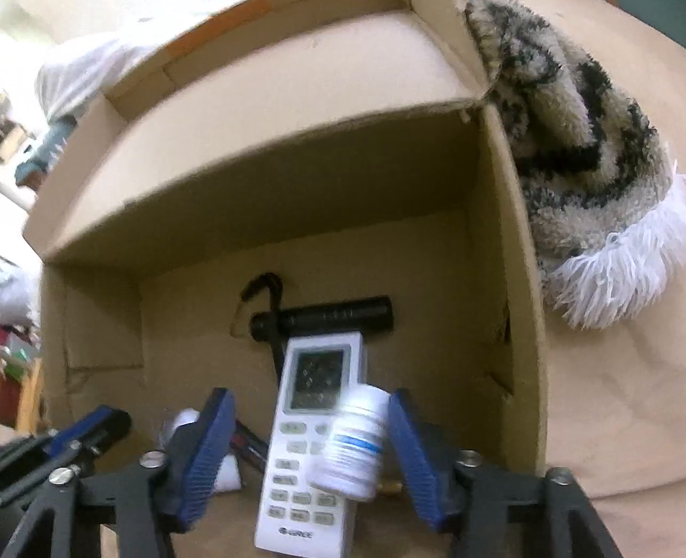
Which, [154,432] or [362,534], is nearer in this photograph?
[362,534]

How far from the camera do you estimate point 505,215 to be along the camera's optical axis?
0.313 feet

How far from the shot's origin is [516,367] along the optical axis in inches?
3.99

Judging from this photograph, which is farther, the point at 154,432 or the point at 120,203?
the point at 154,432

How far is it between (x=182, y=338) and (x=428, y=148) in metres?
0.224

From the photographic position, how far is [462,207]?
18.2 cm

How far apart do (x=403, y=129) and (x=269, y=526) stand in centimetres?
17.9

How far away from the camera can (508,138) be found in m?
0.185

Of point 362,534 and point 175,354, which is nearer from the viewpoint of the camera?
point 362,534

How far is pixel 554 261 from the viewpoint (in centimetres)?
17.8

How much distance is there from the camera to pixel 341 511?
11.9 centimetres

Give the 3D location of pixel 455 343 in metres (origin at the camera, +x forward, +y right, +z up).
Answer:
(0.178, 0.065, -0.035)

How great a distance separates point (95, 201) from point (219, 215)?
92mm

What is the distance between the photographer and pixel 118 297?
235 millimetres

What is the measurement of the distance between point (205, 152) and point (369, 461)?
145mm

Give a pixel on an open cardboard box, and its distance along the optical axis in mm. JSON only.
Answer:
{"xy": [508, 284], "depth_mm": 104}

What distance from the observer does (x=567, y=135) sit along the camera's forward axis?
0.164m

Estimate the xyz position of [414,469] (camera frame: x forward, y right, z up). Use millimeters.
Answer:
(80, 22, -53)
